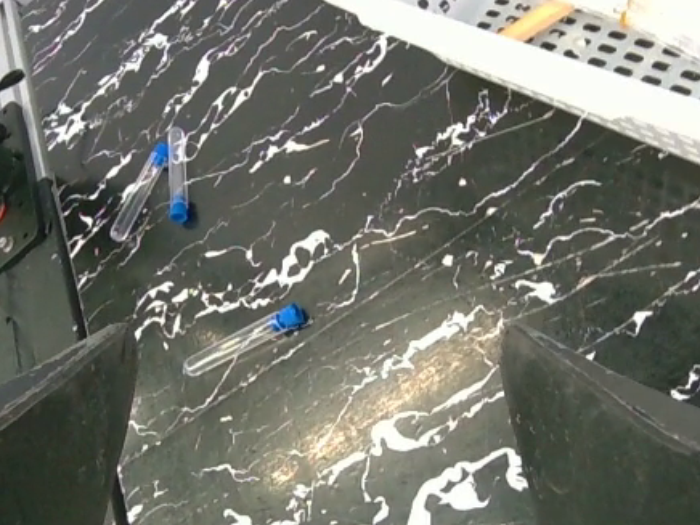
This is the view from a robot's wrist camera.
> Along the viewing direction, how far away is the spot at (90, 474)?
11.7 centimetres.
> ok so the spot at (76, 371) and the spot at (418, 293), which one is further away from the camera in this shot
The spot at (418, 293).
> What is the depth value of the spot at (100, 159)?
54.3 centimetres.
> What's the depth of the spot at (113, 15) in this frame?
62.1 centimetres.
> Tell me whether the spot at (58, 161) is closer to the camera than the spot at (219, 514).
Nope.
